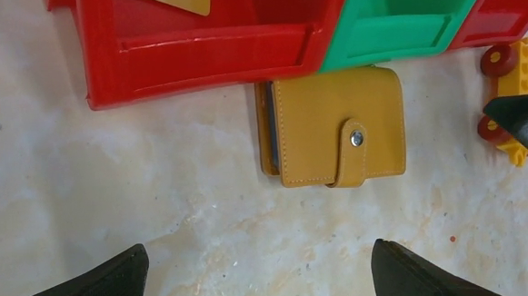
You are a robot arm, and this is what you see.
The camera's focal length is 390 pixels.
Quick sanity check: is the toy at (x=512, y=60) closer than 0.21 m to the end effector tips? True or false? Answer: False
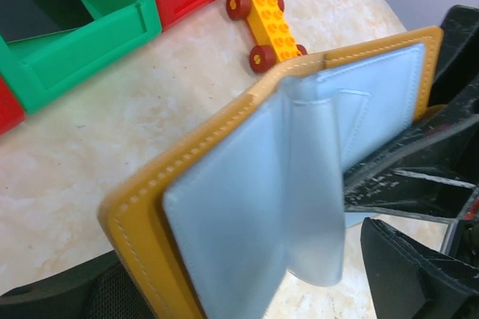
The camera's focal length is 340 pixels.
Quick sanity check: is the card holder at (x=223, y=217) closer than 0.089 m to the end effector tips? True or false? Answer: True
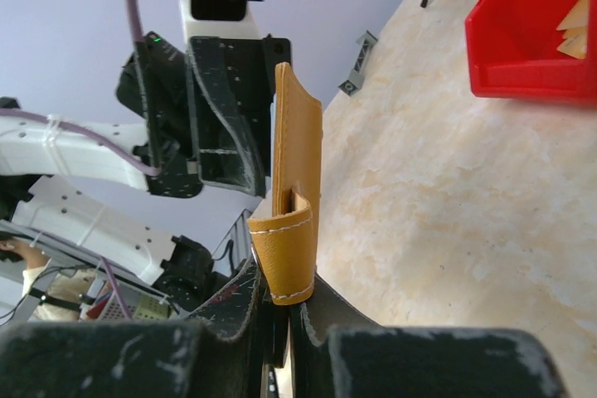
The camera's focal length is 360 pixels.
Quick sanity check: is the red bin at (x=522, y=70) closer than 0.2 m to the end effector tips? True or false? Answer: False
